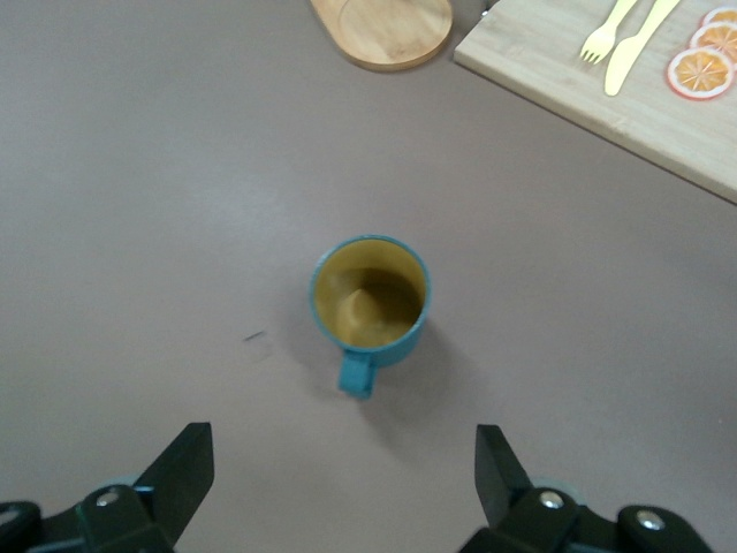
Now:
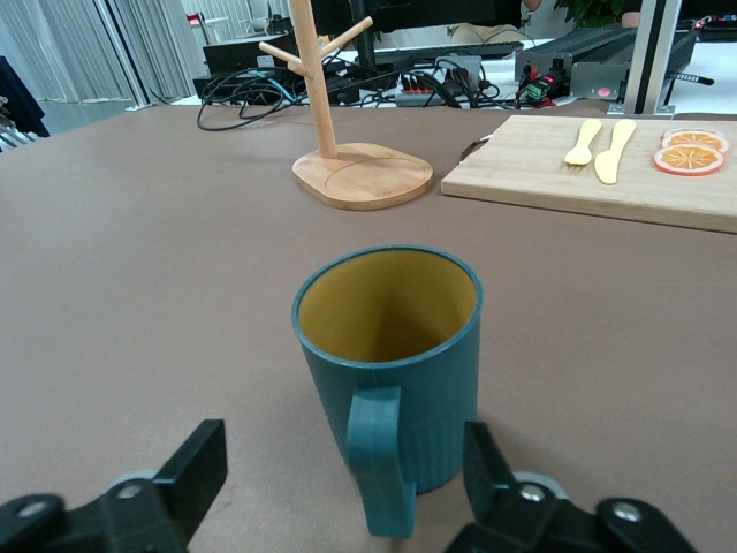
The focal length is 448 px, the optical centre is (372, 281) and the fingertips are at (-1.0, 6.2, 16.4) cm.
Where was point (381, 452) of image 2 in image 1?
[357, 390]
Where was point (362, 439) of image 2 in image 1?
[346, 382]
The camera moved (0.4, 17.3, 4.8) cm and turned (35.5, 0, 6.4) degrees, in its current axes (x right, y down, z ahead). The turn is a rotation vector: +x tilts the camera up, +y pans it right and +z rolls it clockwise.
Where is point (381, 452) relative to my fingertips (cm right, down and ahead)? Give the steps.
In image 1: (357, 390)
Lens distortion: small
Corrected for the turn = (357, 390) rotated by (-35.5, 0, -6.4) degrees = (389, 801)
Disparity in y = 801 - 452 = 349 px
Pixels from centre = 801 - 281 = 520 px
Depth = (focal length × move down - pixels from centre × move ahead) / disparity = (448 × 17.3 - 520 × 4.8) / 349 = (7750.4 - 2496) / 349 = 5254.4 / 349 = 15.1 cm
Right of the camera = (x - centre x) × depth / focal length = (381 - 372) × 15.1 / 448 = 0.3 cm
Down from the camera = (y - centre y) × depth / focal length = (452 - 281) × 15.1 / 448 = 5.8 cm
Offset = (right, down, depth) - fingertips = (0.3, 5.8, 15.1) - (-1.0, 6.2, 16.4) = (1.3, -0.4, -1.3) cm
Between the fingers? yes
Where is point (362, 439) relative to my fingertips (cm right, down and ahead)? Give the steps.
In image 1: (346, 382)
Lens distortion: small
Corrected for the turn = (346, 382) rotated by (-35.5, 0, -6.4) degrees = (372, 786)
Disparity in y = 786 - 439 = 347 px
Pixels from centre = 786 - 281 = 505 px
Depth = (focal length × move down - pixels from centre × move ahead) / disparity = (448 × 17.3 - 505 × 4.8) / 347 = (7750.4 - 2424) / 347 = 5326.4 / 347 = 15.3 cm
Right of the camera = (x - centre x) × depth / focal length = (362 - 372) × 15.3 / 448 = -0.3 cm
Down from the camera = (y - centre y) × depth / focal length = (439 - 281) × 15.3 / 448 = 5.4 cm
Offset = (right, down, depth) - fingertips = (-0.3, 5.4, 15.3) - (-1.0, 6.2, 16.4) = (0.7, -0.8, -1.1) cm
Between the fingers? yes
